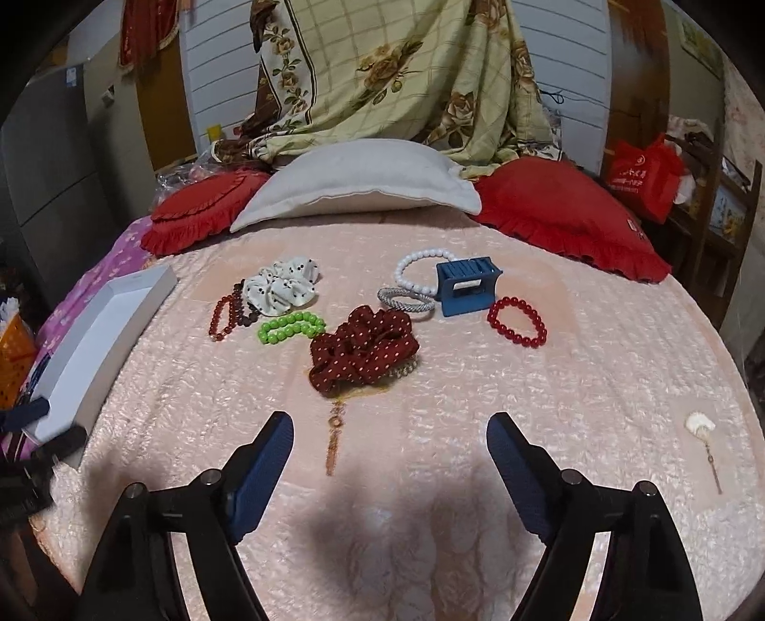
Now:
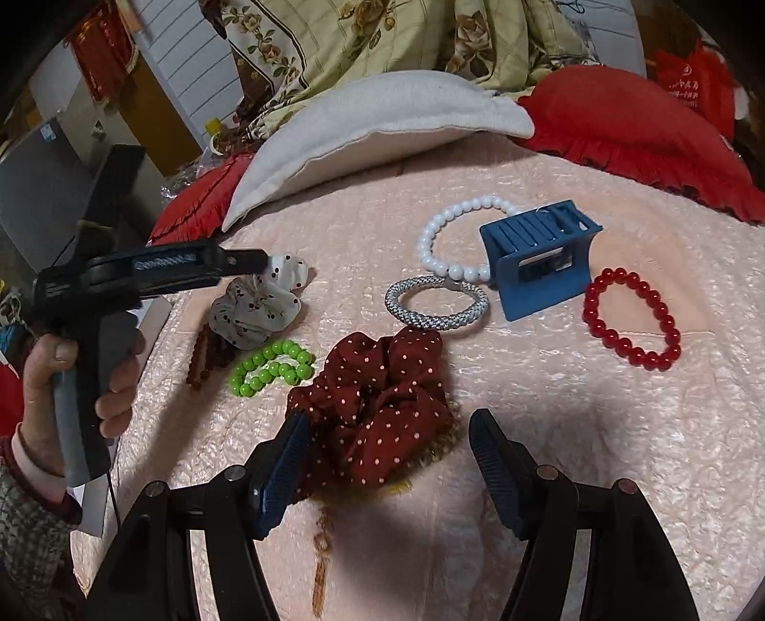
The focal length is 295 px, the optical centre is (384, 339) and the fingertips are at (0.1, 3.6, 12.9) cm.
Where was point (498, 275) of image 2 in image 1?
[442, 291]
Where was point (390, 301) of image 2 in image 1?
[381, 295]
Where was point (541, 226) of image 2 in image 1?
[469, 268]
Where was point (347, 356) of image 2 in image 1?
[364, 313]
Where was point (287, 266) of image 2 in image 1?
[308, 266]
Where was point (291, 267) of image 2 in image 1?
[310, 268]
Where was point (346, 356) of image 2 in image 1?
[361, 314]
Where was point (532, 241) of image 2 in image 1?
[463, 274]
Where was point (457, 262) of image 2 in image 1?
[418, 283]
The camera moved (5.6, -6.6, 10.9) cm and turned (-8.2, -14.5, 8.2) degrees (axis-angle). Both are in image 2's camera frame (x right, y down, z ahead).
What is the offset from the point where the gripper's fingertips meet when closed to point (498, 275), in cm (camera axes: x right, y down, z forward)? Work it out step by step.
In image 1: (442, 291)
Lens distortion: small
Corrected for the turn = (442, 291) rotated by (8.2, 14.5, -8.2) degrees = (517, 225)
Disparity in y = 225 - 275 = -50 px
Pixels from centre = 225 - 339 = -114 px
Depth = (focal length * move down - pixels from centre * move ahead) / disparity = (295 * (-6.6) - (-114) * 10.9) / (-50) = (-1947 - (-1242.6)) / (-50) = -704.4 / (-50) = 14.1 cm
Right of the camera: about 5.9 cm
Down from the camera: about -3.3 cm
Offset = (right, down, depth) - fingertips = (5.9, -3.3, 14.1) - (0.1, 3.6, 12.9) = (5.8, -6.9, 1.2) cm
Between the fingers? no
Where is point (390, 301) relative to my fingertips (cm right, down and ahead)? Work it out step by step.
In image 1: (381, 295)
Lens distortion: small
Corrected for the turn = (381, 295) rotated by (8.2, 14.5, -8.2) degrees = (448, 244)
Disparity in x = 448 - 390 = 58 px
Pixels from centre = 448 - 384 = 64 px
Depth = (focal length * move right - pixels from centre * move ahead) / disparity = (295 * 5.6 - 64 * 10.9) / 58 = (1652 - 697.6) / 58 = 954.4 / 58 = 16.5 cm
Right of the camera = (x - centre x) * depth / focal length = (390 - 384) * 16.5 / 295 = 0.3 cm
Down from the camera = (y - centre y) * depth / focal length = (301 - 339) * 16.5 / 295 = -2.1 cm
Offset = (right, down, depth) - fingertips = (0.3, -2.1, 16.5) - (0.1, 3.6, 12.9) = (0.2, -5.7, 3.6) cm
Between the fingers? no
